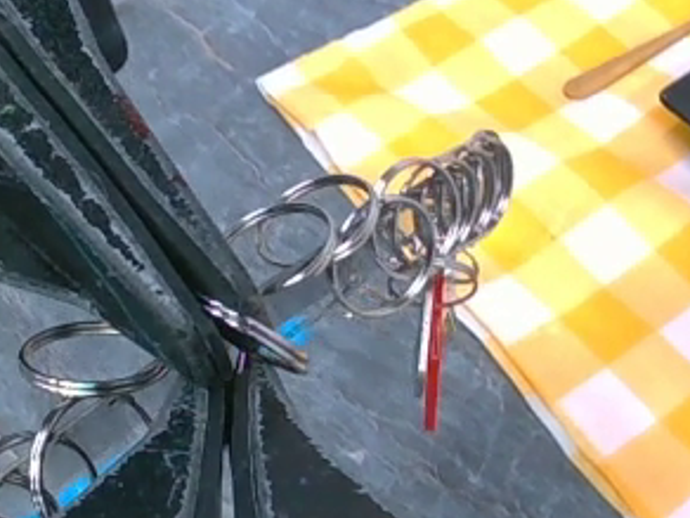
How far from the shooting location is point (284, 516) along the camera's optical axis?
0.273 ft

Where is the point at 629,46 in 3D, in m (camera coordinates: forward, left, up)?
(0.436, -0.129, 0.097)

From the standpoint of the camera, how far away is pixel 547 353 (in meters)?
0.347

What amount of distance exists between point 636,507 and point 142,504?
264 millimetres

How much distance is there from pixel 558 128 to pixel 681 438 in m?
0.143

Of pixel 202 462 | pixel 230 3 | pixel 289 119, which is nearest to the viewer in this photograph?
pixel 202 462

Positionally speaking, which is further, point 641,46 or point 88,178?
point 641,46

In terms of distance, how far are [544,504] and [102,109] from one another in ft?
0.820

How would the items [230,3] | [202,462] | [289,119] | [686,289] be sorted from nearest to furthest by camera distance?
[202,462] → [686,289] → [289,119] → [230,3]

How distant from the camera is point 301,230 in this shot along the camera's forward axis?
0.385 metres

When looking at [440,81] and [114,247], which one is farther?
[440,81]

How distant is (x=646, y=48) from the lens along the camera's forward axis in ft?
1.426

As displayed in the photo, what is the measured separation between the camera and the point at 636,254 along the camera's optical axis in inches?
14.64

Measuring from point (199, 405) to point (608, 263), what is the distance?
0.278 m

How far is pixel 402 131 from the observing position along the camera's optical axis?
39.9 centimetres

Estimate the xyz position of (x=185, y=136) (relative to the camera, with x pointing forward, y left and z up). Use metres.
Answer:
(0.413, 0.072, 0.055)

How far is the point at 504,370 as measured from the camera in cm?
35.1

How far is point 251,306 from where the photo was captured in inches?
4.98

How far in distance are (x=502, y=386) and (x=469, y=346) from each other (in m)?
0.020

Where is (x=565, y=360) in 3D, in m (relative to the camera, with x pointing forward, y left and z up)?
(0.345, -0.079, -0.037)

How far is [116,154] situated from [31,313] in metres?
0.266

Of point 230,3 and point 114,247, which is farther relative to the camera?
point 230,3

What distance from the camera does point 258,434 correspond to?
0.355 ft
